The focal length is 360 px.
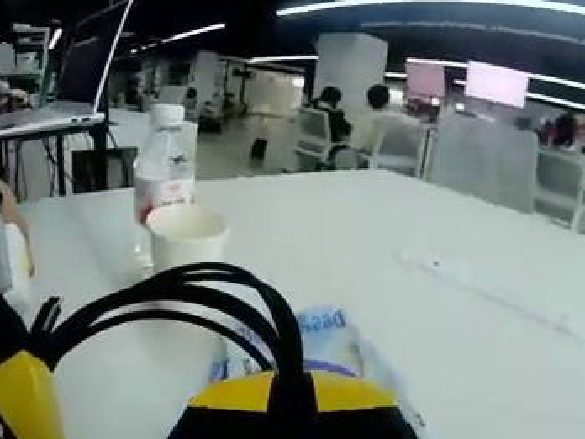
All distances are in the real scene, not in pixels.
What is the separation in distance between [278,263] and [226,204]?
24.4cm

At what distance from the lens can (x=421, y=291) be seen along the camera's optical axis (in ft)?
1.323

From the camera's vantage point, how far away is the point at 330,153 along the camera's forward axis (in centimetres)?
354.6

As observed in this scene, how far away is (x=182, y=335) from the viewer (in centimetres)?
28.4

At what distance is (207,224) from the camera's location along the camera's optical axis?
0.320 m

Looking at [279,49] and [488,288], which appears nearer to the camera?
[488,288]

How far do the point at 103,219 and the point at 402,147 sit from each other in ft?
8.984

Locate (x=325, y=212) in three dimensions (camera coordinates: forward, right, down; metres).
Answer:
(0.658, 0.061, -0.012)

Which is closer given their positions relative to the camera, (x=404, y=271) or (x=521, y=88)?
(x=404, y=271)

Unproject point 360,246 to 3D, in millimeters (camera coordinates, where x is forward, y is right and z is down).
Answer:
(522, 101, 40)

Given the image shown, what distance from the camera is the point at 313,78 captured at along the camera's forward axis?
5.279m

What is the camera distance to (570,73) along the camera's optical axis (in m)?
3.522

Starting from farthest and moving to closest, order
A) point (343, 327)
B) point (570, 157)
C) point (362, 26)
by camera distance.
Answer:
point (362, 26)
point (570, 157)
point (343, 327)

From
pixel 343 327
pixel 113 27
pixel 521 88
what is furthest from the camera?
pixel 521 88

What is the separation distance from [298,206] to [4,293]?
60.2 centimetres

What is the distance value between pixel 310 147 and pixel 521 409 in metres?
3.677

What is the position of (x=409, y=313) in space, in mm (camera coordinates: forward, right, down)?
(355, 124, 100)

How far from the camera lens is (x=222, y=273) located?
0.175 m

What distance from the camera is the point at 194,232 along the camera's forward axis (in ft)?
1.046

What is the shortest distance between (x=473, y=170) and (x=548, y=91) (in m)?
4.172

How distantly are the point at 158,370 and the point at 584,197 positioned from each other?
2.855 m

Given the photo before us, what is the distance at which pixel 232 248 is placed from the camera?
470 millimetres

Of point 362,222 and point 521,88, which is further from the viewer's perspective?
point 521,88
